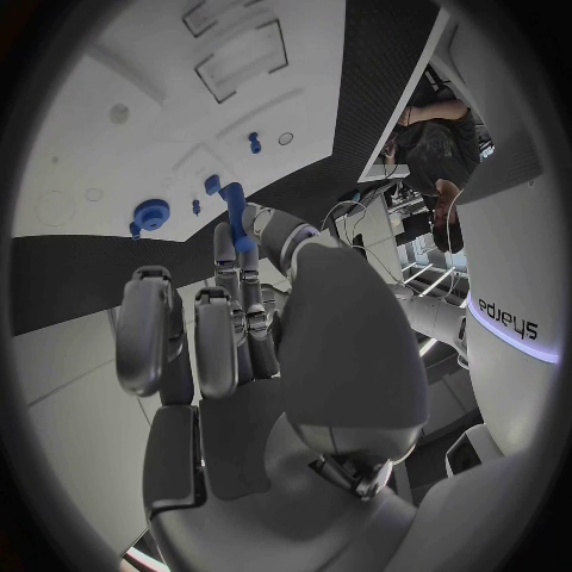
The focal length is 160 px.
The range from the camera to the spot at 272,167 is 0.257m.
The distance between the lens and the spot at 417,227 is 1.961m.
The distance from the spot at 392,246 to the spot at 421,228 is 1.553m.
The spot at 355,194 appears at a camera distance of 0.554m.
